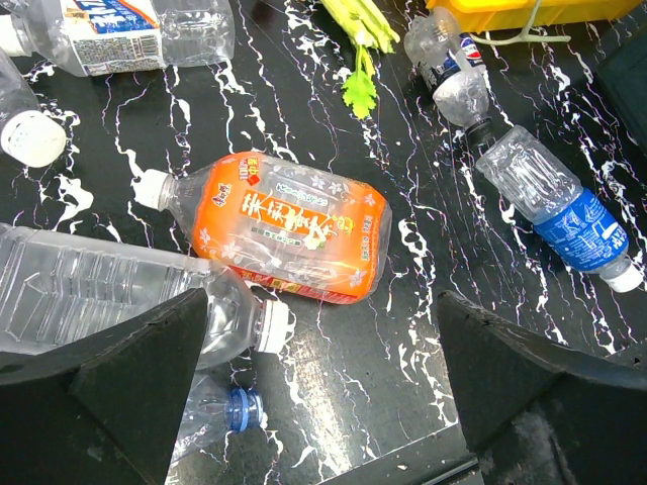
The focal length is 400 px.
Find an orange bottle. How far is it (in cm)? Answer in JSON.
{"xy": [278, 227], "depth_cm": 29.6}
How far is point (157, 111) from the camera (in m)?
0.379
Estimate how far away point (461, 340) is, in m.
0.121
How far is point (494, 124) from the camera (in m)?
0.481
